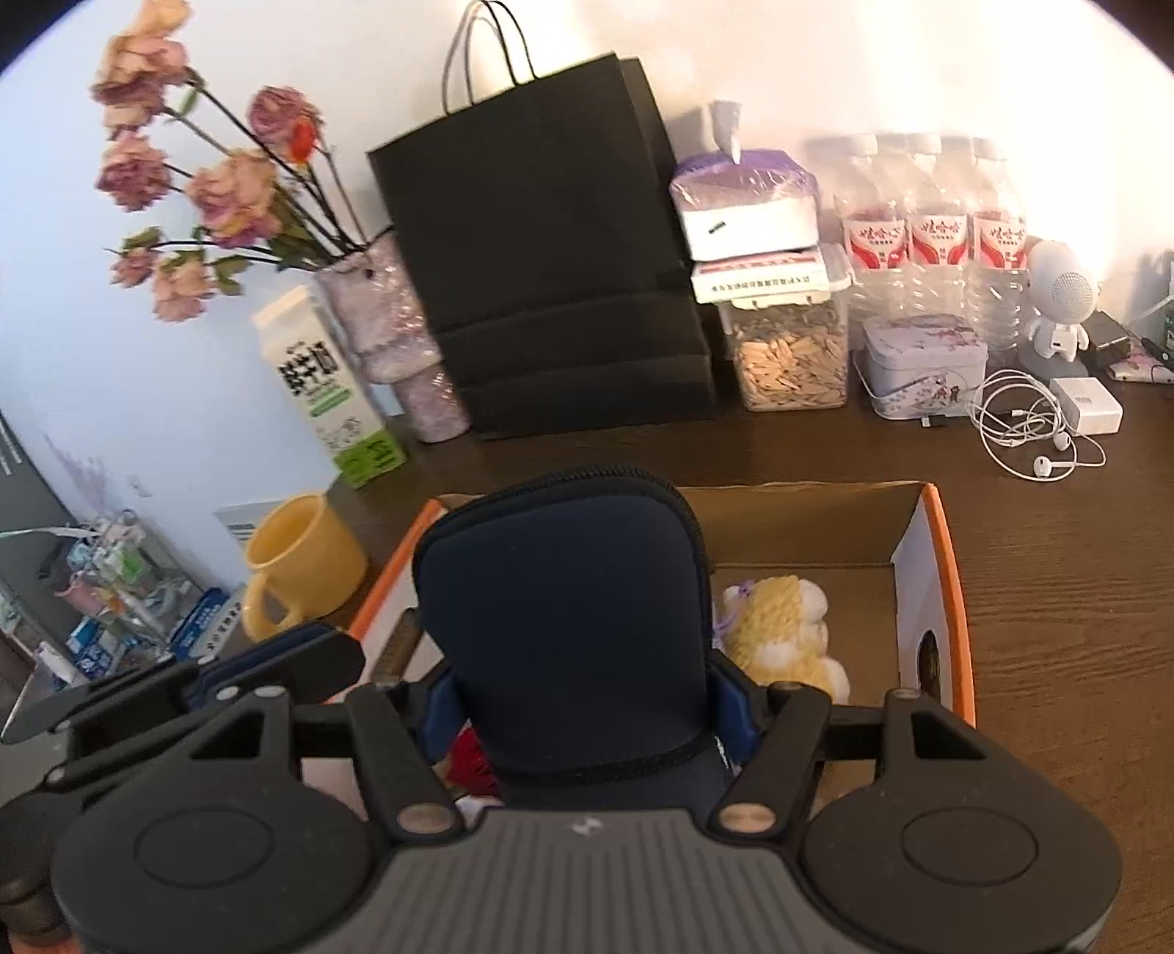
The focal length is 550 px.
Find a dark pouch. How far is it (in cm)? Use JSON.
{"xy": [564, 591], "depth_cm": 10.5}
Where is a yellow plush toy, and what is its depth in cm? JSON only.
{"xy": [772, 630], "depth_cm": 24.4}
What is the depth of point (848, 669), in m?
0.272
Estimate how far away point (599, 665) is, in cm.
11.0
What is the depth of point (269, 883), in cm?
3.9
